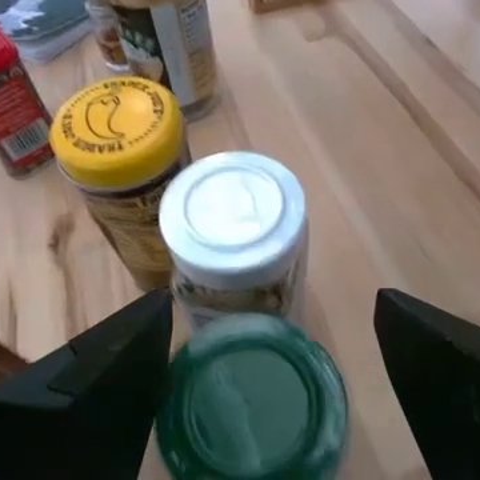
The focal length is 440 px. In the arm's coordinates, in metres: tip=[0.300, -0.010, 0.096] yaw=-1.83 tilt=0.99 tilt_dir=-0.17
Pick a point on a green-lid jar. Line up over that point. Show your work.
Green-lid jar: at (252, 402)
Where the gripper would land: (291, 417)
Gap right in the picture ≈ -0.005 m
Gap up in the picture ≈ -0.026 m (measured in the arm's xy plane; from this camera angle, the point appears above the landing spot)
Picture right, in the arm's axes = (cos(yaw), sin(yaw)) = (cos(-1.83), sin(-1.83)) = (-0.256, -0.967)
Picture up, in the arm's axes = (-sin(yaw), cos(yaw)) = (0.967, -0.256)
Move = gap right × picture right + gap up × picture up = -0.005 × (-0.256, -0.967) + (-0.026) × (0.967, -0.256) = (-0.024, 0.011) m
New position = tip + move = (0.300, -0.010) + (-0.024, 0.011) = (0.276, 0.001) m
Distance to move = √((-0.024)² + 0.011²) = 0.026 m
Lined up before moving (within 0.02 m)? 0.026 ≥ 0.02, so no
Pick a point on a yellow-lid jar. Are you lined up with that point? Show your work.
Yellow-lid jar: at (116, 148)
Where the gripper would land: (291, 417)
Gap right in the picture ≈ -0.053 m
Gap up in the picture ≈ 0.063 m
Picture right, in the arm's axes = (cos(yaw), sin(yaw)) = (cos(-1.83), sin(-1.83)) = (-0.256, -0.967)
Picture up, in the arm's axes = (-sin(yaw), cos(yaw)) = (0.967, -0.256)
Move = gap right × picture right + gap up × picture up = -0.053 × (-0.256, -0.967) + 0.063 × (0.967, -0.256) = (0.074, 0.035) m
New position = tip + move = (0.300, -0.010) + (0.074, 0.035) = (0.374, 0.025) m
Distance to move = √(0.074² + 0.035²) = 0.082 m
Lined up (within 0.02 m)? 0.082 ≥ 0.02, so no
